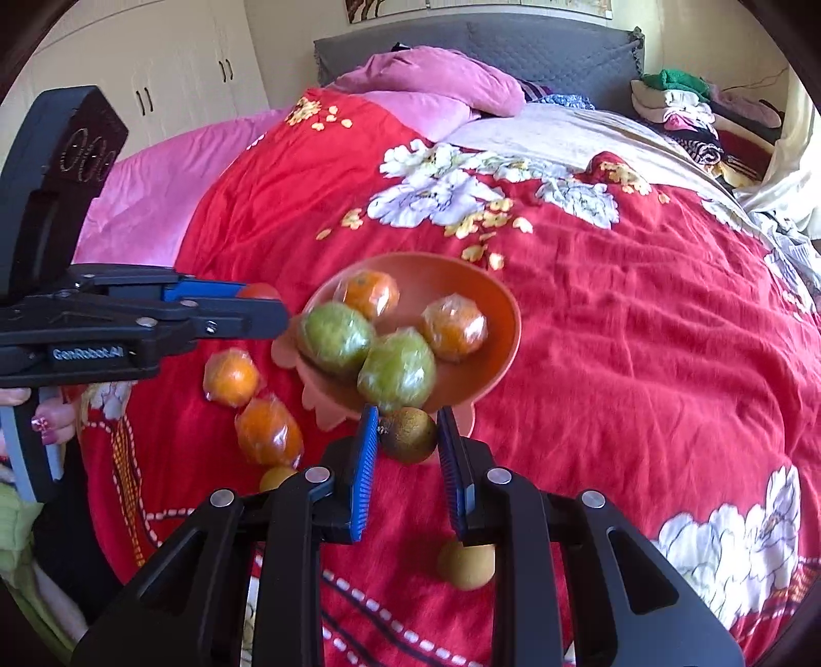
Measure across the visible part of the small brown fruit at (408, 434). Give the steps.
True size ~ 2.2 cm
Endpoints: (408, 407), (408, 464)
Size in pixels = 464 - 407 = 57 px
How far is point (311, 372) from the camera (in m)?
0.198
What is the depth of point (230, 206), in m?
0.337
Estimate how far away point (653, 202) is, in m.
0.283
